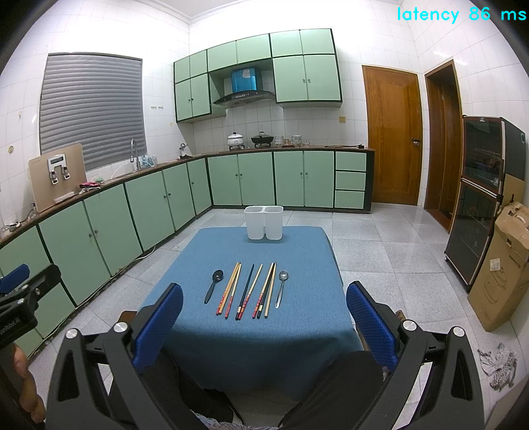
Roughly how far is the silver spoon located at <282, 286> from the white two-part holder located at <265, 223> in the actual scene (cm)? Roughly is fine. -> 31
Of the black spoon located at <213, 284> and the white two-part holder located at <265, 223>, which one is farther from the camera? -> white two-part holder
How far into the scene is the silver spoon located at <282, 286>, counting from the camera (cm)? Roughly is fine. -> 56
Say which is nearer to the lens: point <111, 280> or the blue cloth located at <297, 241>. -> blue cloth located at <297, 241>
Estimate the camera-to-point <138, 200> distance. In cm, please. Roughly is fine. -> 158
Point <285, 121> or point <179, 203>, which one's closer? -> point <179, 203>
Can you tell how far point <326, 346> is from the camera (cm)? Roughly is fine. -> 39
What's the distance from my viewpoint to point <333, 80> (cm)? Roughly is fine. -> 180
